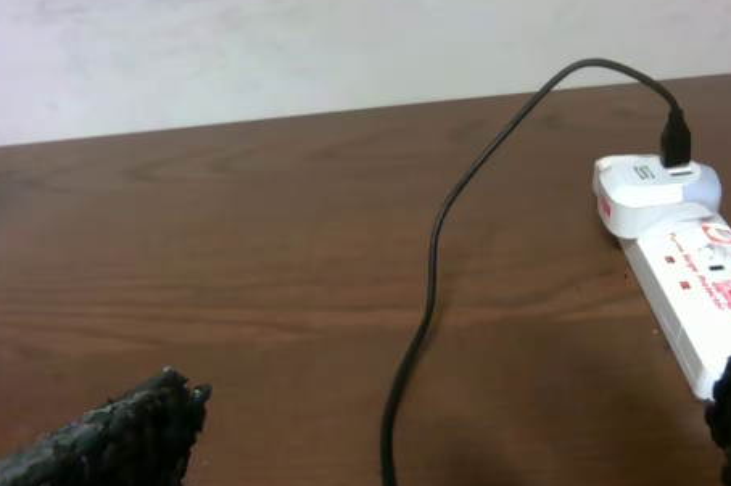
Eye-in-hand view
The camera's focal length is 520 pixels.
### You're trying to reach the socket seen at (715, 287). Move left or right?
Right.

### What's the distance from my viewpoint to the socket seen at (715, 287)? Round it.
Approx. 0.28 m.

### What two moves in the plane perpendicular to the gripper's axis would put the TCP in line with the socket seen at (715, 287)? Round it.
Right by 0.15 m, then down by 0.08 m.

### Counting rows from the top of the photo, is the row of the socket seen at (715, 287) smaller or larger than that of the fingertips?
Smaller.

